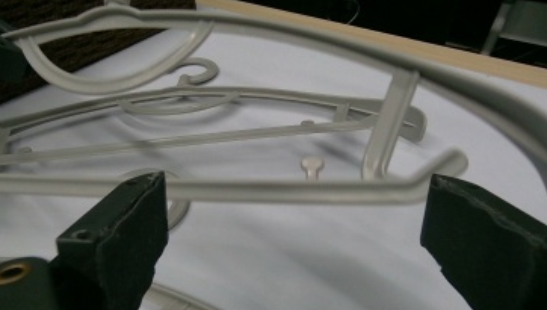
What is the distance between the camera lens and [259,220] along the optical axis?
226 mm

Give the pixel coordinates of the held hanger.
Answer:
(336,47)

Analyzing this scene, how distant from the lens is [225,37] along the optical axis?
45.3 cm

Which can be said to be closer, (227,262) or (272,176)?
(227,262)

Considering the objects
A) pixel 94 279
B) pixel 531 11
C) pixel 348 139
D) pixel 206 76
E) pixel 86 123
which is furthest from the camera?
pixel 531 11

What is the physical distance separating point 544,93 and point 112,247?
1.322ft

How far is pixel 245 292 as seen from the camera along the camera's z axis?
189 millimetres

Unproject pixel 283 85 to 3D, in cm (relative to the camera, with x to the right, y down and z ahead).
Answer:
(1.0, -7.4, 35.4)

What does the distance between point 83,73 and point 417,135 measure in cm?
37.4

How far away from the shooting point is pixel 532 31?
1390 mm

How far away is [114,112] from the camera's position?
32.8 centimetres

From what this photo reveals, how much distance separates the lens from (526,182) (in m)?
0.245

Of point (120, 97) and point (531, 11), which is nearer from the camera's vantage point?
point (120, 97)

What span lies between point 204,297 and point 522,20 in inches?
67.71

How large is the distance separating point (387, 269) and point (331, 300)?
0.132 feet

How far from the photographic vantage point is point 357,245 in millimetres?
210

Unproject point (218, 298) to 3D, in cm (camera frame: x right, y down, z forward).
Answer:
(-3.2, 8.3, 18.7)

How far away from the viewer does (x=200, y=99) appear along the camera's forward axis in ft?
1.107
